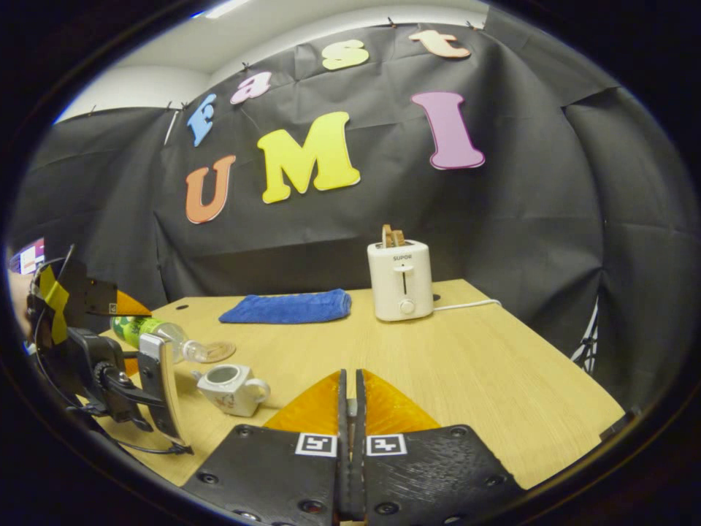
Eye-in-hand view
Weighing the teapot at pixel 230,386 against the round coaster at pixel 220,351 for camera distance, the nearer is the teapot.
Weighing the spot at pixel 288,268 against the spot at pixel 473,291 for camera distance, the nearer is the spot at pixel 473,291.
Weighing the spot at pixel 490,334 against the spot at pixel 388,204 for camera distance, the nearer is the spot at pixel 490,334.
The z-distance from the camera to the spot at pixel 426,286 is 451 millimetres.
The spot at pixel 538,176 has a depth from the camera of 458 millimetres.
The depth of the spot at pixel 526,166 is 468 millimetres.
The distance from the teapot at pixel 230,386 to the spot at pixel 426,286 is 395 millimetres.
